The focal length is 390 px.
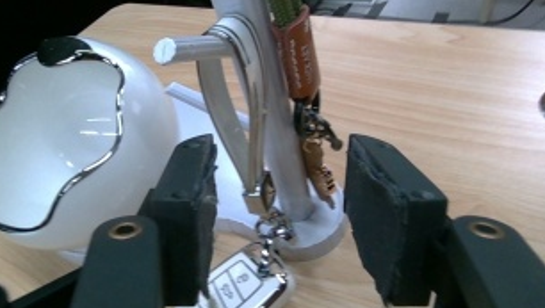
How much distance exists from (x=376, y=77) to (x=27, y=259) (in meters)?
0.303

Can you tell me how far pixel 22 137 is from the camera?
264mm

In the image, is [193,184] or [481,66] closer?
[193,184]

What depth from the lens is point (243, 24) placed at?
0.437 ft

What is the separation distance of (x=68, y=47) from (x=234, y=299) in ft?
0.554

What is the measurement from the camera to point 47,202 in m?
0.261

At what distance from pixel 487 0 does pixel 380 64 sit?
122.1cm

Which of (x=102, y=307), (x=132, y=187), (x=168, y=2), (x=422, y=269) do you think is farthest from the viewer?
(x=168, y=2)

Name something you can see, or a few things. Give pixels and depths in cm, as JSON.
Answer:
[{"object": "white bowl", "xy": [70, 155], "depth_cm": 28.0}, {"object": "car key fob", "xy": [234, 292], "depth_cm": 19.5}, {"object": "brown tag", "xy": [300, 52], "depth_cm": 14.9}]

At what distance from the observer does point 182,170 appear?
0.279 ft

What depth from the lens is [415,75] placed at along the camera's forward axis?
314 mm

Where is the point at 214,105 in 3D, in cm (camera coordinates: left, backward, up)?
(1.9, -12.5, 1.6)

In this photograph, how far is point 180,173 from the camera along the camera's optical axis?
0.275 ft

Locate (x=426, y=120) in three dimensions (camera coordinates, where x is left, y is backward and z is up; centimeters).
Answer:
(-10.9, -28.1, 2.4)

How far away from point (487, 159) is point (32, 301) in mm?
256

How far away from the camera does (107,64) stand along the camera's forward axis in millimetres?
216

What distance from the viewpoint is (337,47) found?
1.186 feet

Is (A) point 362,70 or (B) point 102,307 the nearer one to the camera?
(B) point 102,307
